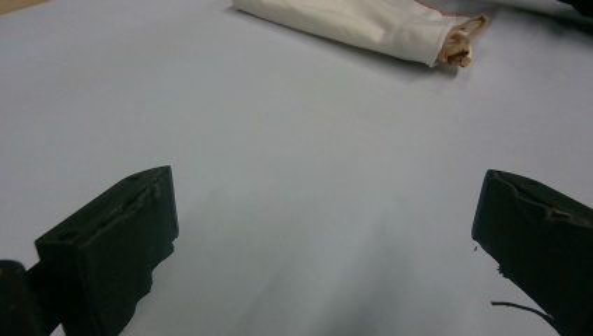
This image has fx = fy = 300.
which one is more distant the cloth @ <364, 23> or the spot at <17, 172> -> The cloth @ <364, 23>
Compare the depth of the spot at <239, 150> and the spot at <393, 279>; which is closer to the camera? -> The spot at <393, 279>
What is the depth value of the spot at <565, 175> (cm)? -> 18.6 cm
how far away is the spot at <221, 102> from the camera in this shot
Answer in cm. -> 21.2 cm
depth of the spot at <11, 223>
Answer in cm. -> 14.5 cm
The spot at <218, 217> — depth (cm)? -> 15.3 cm
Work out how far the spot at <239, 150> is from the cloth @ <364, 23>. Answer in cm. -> 17.6 cm
